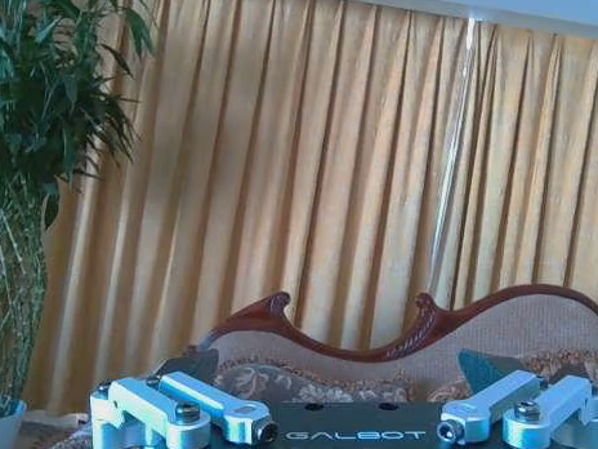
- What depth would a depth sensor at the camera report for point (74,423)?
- approx. 243 centimeters
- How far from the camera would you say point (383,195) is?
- approx. 255 centimeters
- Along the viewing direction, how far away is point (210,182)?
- approx. 257 centimeters
